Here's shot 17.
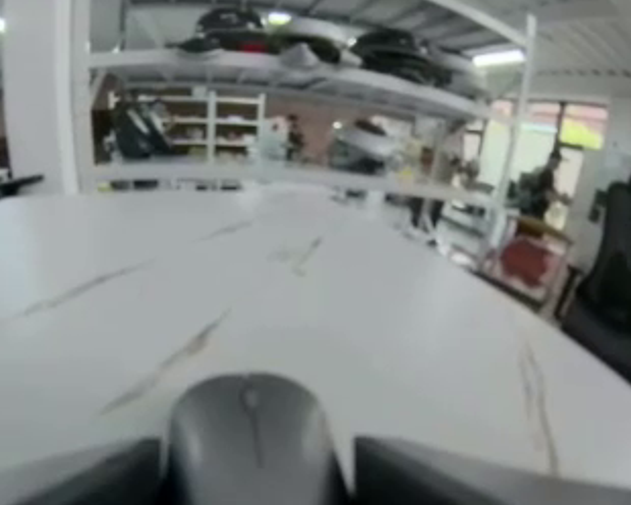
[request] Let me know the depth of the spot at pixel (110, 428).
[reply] 0.098 m
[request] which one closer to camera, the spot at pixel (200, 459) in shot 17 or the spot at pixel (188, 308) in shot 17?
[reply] the spot at pixel (200, 459) in shot 17
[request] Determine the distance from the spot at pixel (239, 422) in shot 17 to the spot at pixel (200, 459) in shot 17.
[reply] 0.017 m
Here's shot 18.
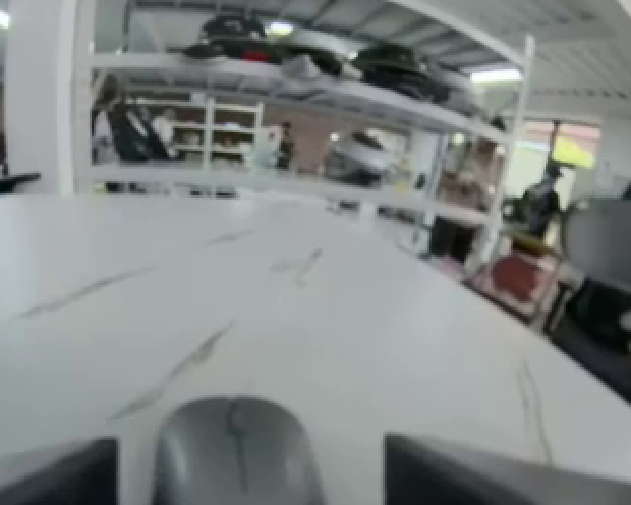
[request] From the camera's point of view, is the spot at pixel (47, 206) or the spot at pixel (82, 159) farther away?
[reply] the spot at pixel (82, 159)
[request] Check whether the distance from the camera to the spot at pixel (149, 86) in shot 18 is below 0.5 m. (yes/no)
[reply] no
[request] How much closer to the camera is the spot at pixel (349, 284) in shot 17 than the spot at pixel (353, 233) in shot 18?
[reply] 0.245 m
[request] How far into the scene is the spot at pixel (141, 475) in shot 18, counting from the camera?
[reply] 0.085 m
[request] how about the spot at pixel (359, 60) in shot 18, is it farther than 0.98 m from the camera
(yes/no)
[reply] yes
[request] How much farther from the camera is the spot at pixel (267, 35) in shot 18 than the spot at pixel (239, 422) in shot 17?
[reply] 1.022 m
